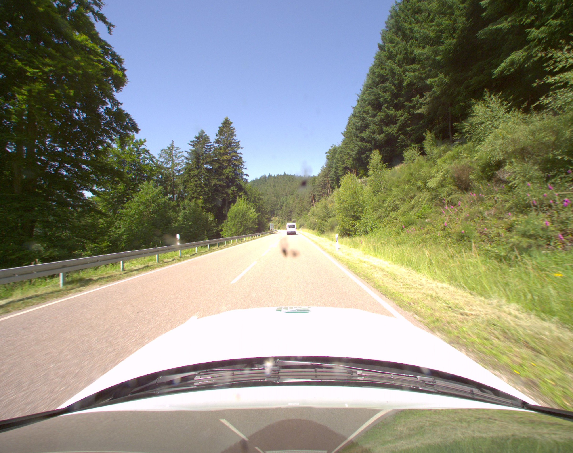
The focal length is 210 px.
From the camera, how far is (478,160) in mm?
10626

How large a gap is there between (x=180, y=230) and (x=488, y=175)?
73.5ft

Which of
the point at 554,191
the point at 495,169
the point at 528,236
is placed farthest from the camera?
the point at 495,169

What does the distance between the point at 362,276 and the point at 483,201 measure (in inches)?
290

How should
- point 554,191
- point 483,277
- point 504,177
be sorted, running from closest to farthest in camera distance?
point 483,277 → point 554,191 → point 504,177

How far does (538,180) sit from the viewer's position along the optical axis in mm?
7698

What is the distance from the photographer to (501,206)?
27.0 ft

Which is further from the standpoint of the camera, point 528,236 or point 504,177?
point 504,177

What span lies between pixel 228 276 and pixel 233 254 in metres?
6.33

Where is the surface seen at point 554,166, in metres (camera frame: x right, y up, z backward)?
(8.67, 1.90, -7.03)

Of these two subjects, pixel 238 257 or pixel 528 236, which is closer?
pixel 528 236

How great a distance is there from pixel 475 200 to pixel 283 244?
1332 centimetres

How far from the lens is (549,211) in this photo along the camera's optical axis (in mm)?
5845

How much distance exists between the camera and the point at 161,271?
8.01m

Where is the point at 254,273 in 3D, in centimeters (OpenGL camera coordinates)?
(-121, -160, -725)

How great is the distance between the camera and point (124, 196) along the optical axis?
1351 inches

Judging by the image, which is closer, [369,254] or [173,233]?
[369,254]

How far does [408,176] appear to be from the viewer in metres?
17.3

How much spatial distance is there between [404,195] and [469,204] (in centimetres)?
659

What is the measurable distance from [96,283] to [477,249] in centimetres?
1197

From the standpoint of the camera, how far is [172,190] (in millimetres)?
43213

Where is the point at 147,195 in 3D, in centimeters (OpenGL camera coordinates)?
(-2400, 486, -3585)

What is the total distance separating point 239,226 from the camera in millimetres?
40537
